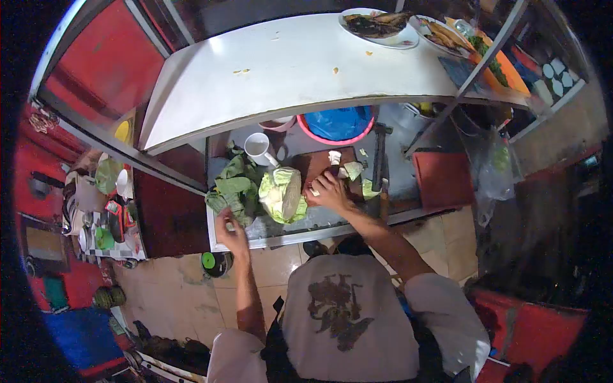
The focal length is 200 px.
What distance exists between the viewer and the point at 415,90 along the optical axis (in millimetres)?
328

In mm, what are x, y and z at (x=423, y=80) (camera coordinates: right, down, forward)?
(235, -225, 334)

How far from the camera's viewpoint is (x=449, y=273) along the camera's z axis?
4.248ft

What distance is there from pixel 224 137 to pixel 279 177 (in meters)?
0.341

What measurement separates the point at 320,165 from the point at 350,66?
33.8cm

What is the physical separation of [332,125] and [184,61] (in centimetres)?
48.0

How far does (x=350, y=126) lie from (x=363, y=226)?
11.73 inches

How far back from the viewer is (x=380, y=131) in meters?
0.670

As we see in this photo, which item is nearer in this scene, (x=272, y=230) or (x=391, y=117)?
(x=272, y=230)

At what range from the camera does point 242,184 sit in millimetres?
562

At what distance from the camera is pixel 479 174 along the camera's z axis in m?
0.553

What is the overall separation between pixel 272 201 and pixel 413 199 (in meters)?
0.454

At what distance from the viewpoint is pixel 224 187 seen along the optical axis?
555 millimetres

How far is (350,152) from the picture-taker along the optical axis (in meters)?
0.650

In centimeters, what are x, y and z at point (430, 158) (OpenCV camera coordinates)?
(41.1, -9.6, 61.2)

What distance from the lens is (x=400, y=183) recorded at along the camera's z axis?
61.3 cm

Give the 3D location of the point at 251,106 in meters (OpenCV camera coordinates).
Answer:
(-0.113, -0.142, 0.322)

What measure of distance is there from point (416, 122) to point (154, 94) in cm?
88.2

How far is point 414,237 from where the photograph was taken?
1.462 metres

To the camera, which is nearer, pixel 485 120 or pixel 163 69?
pixel 163 69

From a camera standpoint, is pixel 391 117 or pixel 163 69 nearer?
pixel 163 69
